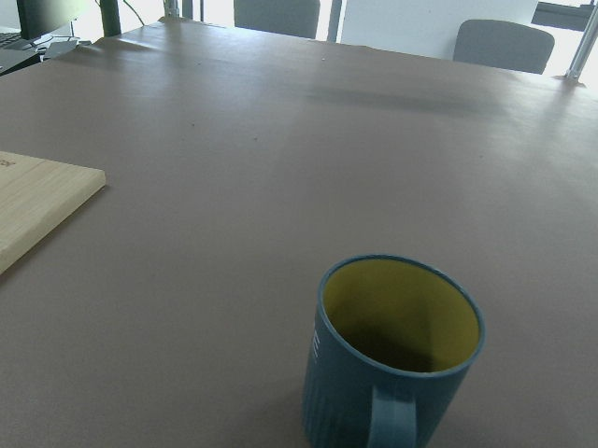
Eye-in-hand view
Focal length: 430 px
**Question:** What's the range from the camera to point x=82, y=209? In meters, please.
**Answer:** 0.413

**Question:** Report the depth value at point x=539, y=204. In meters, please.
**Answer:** 0.538

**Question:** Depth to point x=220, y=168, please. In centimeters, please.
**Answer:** 51.8

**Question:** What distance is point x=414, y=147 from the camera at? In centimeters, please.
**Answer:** 65.0

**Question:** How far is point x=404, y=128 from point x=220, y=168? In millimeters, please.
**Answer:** 342

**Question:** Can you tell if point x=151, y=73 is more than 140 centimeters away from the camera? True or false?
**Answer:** False.

